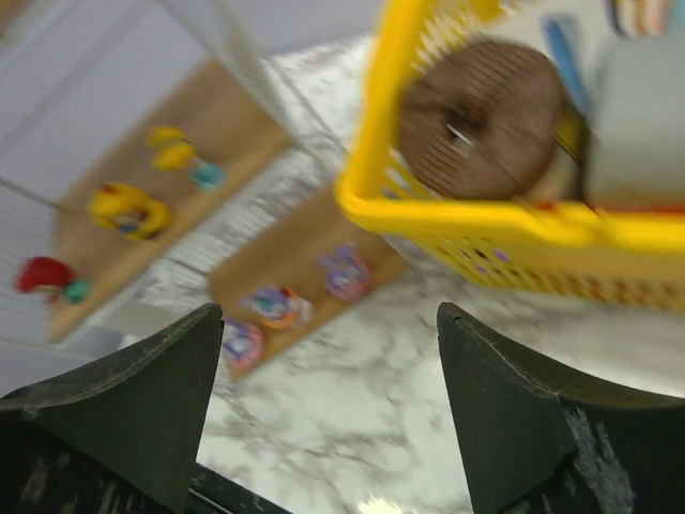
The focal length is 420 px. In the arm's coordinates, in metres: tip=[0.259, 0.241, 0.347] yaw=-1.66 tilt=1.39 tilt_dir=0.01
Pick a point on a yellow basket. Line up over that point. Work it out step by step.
Yellow basket: at (645, 272)
Spot straight below the gripper: (504, 418)
Gap right in the picture ≈ 0.127 m
Gap up in the picture ≈ 0.064 m
Picture right, in the arm's axes = (cos(yaw), sin(yaw)) = (cos(-1.66), sin(-1.66)) = (-0.089, -0.996)
Picture up, in the arm's axes = (-sin(yaw), cos(yaw)) = (0.996, -0.089)
Move = gap right × picture right + gap up × picture up = 0.127 × (-0.089, -0.996) + 0.064 × (0.996, -0.089) = (0.052, -0.132) m
Goal = tip + move = (0.259, 0.241) + (0.052, -0.132) = (0.311, 0.109) m
Distance to move = √(0.052² + (-0.132)²) = 0.142 m
Lined up before the move (within 0.02 m)? 0.142 ≥ 0.02, so no
